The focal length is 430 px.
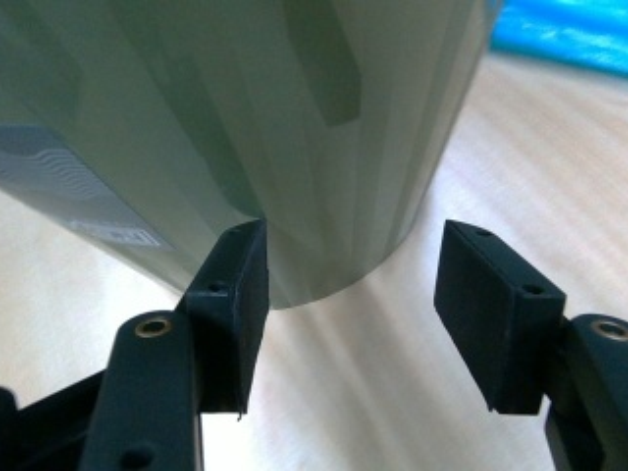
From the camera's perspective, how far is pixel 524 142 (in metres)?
0.210

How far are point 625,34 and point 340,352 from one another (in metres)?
0.232

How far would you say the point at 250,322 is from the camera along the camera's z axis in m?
0.082

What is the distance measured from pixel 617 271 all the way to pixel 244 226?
16.1 cm

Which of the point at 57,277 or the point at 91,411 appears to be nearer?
the point at 91,411

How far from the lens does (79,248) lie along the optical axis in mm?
211

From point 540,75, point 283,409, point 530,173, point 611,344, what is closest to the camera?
point 611,344

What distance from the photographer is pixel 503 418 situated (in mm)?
155

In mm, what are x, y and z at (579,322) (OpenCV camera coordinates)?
(42, 14, 67)

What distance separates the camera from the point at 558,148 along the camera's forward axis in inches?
8.12

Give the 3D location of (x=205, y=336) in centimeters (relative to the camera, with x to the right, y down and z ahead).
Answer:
(-1.8, 1.7, 7.1)

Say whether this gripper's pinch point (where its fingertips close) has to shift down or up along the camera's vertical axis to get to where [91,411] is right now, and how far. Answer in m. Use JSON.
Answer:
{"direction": "down", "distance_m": 0.020}

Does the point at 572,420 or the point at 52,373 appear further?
the point at 52,373

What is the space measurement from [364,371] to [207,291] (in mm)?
114

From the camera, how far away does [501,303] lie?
0.243 ft

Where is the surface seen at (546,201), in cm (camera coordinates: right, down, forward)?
(10.6, -1.6, 19.4)

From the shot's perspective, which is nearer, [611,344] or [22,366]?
[611,344]

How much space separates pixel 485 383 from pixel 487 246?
1.04 inches

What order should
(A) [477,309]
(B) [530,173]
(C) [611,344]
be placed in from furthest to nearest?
(B) [530,173], (A) [477,309], (C) [611,344]

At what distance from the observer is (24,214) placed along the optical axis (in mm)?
225

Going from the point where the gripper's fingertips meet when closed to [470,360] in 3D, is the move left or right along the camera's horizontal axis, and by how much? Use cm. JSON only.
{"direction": "right", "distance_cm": 2.4}

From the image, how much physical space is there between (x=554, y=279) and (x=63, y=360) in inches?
8.31

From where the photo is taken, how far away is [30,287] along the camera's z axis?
20.3cm

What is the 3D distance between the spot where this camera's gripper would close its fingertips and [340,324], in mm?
73

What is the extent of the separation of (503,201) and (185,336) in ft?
0.567

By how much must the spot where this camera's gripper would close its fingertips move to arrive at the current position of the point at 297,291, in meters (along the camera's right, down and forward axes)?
(-0.015, 0.016, 0.057)

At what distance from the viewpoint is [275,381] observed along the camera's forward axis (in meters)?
0.170
